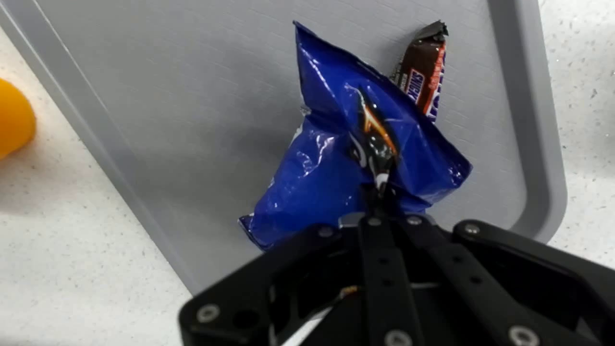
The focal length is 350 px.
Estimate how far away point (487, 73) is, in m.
0.230
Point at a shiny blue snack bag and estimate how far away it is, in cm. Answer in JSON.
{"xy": [368, 141], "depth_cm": 14.2}
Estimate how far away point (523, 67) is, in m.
0.216
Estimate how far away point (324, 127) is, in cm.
15.4
